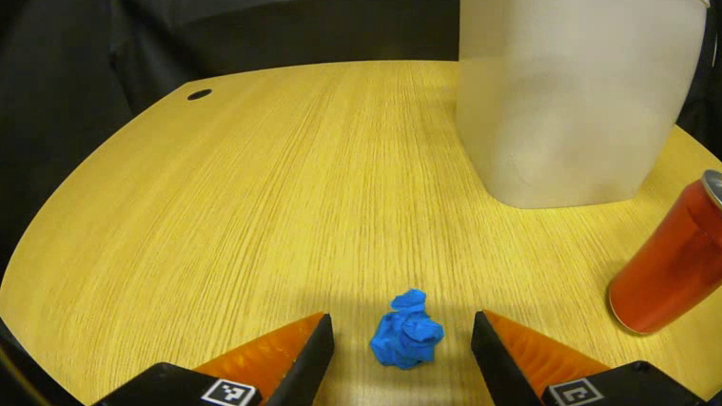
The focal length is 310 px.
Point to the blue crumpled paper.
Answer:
[406,340]

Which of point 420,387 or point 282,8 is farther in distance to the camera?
point 282,8

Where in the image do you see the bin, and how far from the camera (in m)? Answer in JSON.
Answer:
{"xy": [573, 58], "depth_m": 0.136}

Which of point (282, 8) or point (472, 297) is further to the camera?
point (282, 8)

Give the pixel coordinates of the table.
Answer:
(230,191)

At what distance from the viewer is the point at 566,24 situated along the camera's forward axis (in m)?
0.12

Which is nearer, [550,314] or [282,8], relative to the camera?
[550,314]

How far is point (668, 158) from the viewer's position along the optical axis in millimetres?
272

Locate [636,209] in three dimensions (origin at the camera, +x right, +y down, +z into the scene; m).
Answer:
(0.270, 0.009, 0.209)

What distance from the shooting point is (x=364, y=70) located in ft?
1.75

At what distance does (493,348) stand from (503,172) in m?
0.16

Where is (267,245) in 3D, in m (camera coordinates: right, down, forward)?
(-0.072, 0.037, 0.225)

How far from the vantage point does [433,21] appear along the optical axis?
1.714 feet

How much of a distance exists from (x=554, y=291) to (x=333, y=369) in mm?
153

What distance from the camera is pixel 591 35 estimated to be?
0.12 metres

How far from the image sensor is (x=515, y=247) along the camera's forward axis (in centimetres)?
20.1

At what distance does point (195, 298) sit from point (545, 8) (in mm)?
316

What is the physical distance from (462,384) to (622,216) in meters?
0.23

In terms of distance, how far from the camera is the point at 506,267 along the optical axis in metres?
0.19

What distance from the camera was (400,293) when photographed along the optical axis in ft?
0.61
